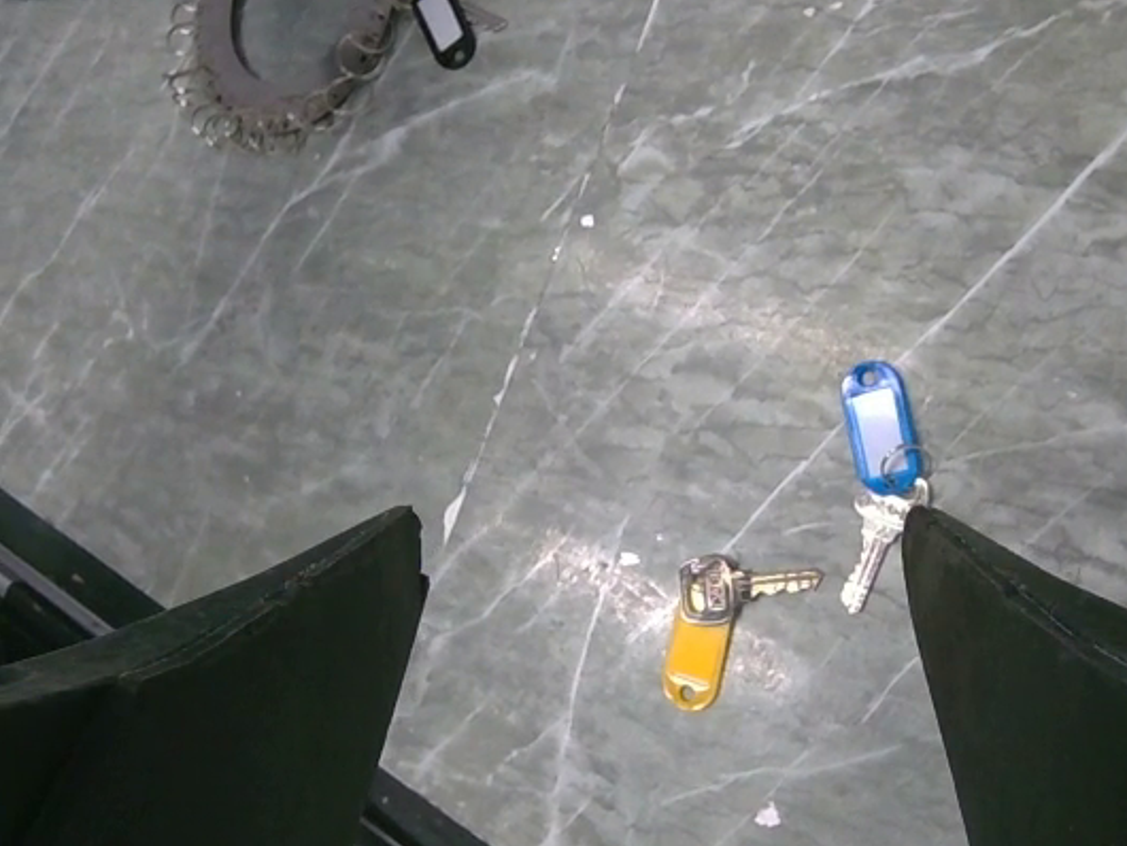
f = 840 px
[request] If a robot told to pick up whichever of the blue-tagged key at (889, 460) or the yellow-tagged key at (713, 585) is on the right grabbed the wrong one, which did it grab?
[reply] the yellow-tagged key
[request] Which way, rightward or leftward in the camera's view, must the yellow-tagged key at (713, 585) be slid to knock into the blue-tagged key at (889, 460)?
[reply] rightward
